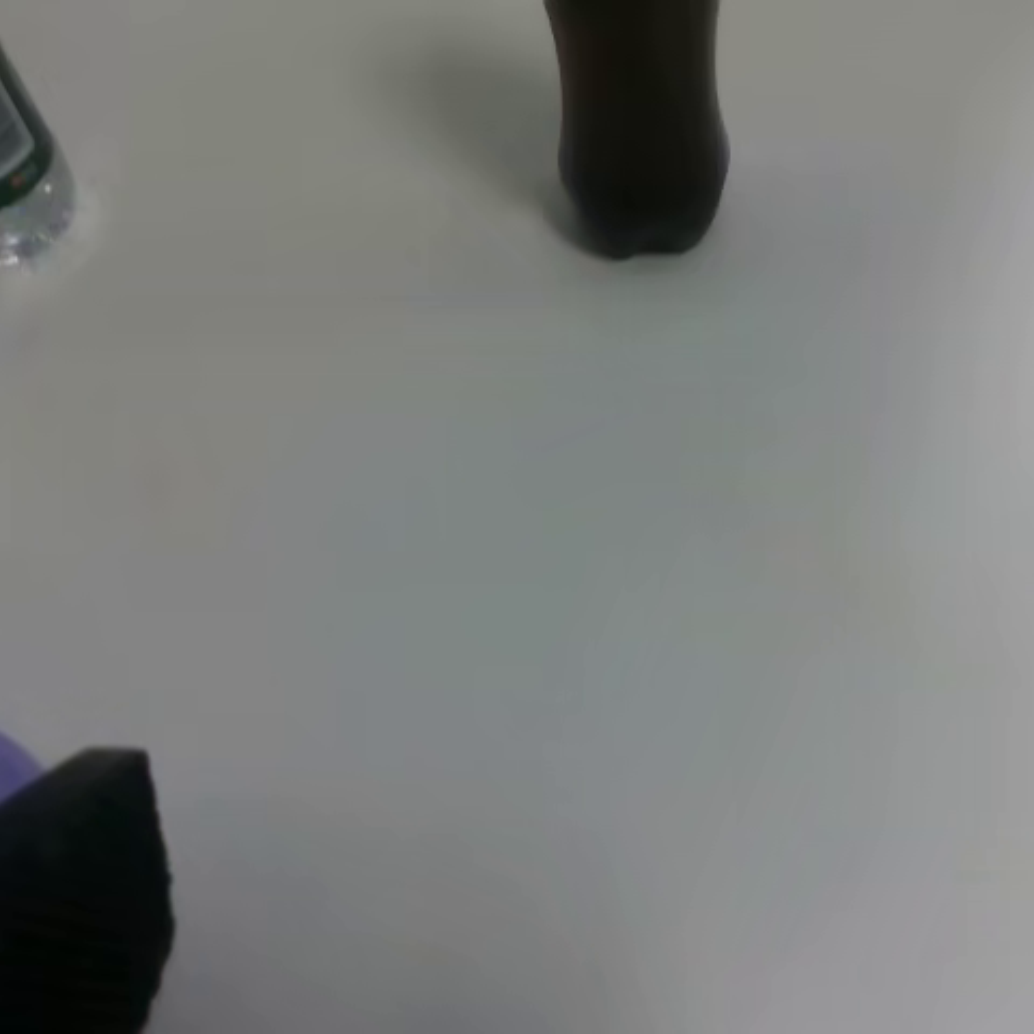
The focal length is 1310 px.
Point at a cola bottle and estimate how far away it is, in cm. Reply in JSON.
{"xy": [640, 130], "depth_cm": 44.8}
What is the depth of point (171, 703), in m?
0.401
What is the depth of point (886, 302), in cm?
49.2
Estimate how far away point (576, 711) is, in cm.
39.8
